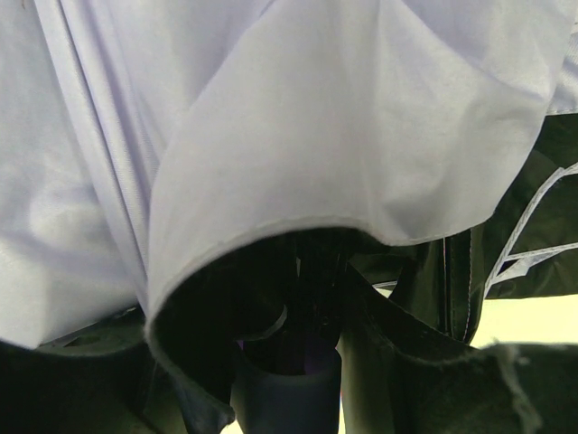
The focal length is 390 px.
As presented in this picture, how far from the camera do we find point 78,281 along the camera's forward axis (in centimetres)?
11.8

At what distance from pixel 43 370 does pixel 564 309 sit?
0.766 feet

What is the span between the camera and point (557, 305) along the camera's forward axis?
0.651 feet

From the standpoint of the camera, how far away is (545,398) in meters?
0.030

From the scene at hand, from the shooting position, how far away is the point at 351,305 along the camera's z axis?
0.101 metres

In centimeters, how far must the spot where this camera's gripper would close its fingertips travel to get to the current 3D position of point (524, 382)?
11.9

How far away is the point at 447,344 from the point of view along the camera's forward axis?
2.67 inches

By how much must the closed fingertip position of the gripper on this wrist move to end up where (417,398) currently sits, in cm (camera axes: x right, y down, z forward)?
(1.9, 0.6, -9.8)

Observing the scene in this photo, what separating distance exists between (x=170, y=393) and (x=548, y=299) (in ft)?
0.644

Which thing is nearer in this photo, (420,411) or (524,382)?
(524,382)

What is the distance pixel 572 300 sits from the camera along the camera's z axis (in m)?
0.198

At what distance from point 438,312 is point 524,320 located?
10.0 cm

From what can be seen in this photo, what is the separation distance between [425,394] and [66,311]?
0.109 m

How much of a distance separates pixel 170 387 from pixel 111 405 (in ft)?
0.083

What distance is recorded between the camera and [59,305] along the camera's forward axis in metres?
0.119

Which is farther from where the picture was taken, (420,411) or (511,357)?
(420,411)

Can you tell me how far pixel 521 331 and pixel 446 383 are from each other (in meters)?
0.192

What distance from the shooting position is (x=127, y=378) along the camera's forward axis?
0.203ft

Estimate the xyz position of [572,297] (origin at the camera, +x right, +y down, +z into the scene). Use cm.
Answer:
(14.6, 4.1, 19.7)

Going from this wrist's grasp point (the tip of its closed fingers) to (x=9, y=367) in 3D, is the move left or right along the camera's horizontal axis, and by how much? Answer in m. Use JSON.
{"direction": "left", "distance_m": 0.027}

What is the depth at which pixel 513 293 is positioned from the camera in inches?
7.64

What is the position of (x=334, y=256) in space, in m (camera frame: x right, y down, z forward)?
(0.014, 0.012, 0.119)

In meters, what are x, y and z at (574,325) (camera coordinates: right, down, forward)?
(0.152, 0.057, 0.203)
